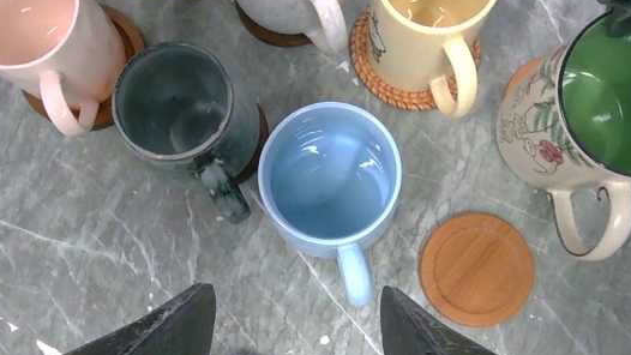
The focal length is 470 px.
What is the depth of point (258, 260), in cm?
38.5
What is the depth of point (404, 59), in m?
0.333
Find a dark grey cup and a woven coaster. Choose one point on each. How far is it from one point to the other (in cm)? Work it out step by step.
Dark grey cup: at (187, 120), depth: about 38.4 cm
Woven coaster: at (406, 100), depth: about 38.6 cm
Offset in the image plane: about 18.0 cm
Depth offset = 38.6 - 38.4 = 0.2 cm
Straight-line distance = sqrt(offset in the image plane^2 + depth offset^2) = sqrt(18.0^2 + 0.2^2) = 18.0 cm
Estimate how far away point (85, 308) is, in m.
0.387
